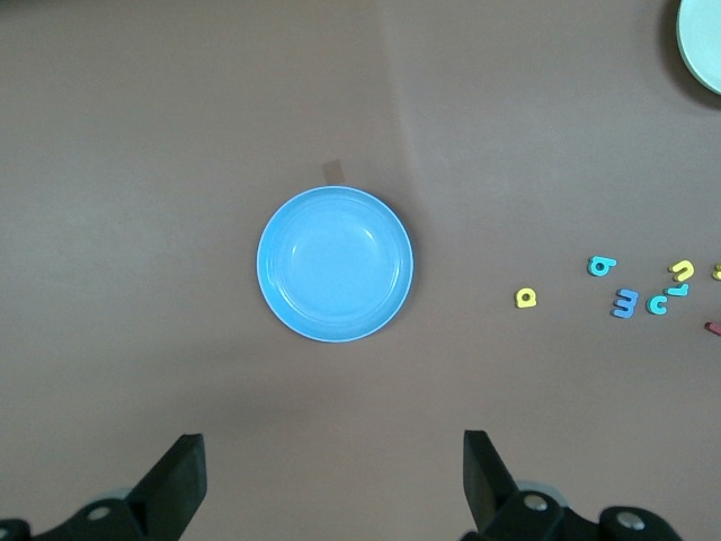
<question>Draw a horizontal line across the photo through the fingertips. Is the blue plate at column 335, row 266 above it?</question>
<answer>Yes.</answer>
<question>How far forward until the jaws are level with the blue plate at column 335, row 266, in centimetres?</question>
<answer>41.0 centimetres from the fingertips.</answer>
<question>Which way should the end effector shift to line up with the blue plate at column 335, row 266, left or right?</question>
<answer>For the blue plate at column 335, row 266, it's left.</answer>
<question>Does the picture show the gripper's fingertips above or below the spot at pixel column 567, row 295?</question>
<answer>The gripper's fingertips appear below the spot at pixel column 567, row 295 in the picture.</answer>
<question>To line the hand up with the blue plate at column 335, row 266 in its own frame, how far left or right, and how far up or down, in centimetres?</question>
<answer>The gripper should go 2.8 centimetres left and 3.8 centimetres up.</answer>
